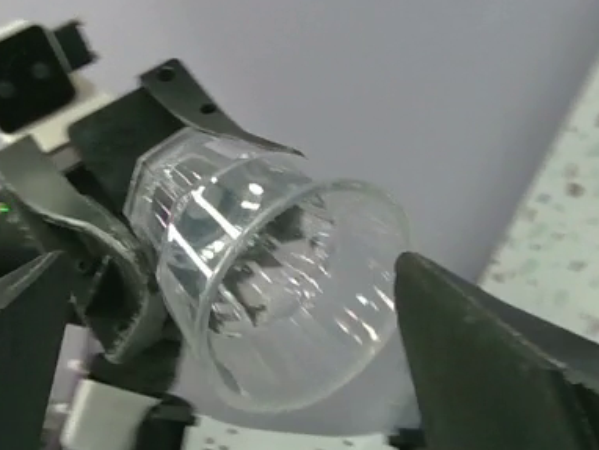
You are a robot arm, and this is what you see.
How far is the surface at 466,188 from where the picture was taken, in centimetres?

81.2 cm

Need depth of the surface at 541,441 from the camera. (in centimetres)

8.3 cm

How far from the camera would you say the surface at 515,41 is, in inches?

29.8 in

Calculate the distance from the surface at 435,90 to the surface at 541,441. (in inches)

28.2 in

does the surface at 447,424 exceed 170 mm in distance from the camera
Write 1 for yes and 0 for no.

0

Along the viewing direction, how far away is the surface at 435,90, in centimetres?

76.0 cm

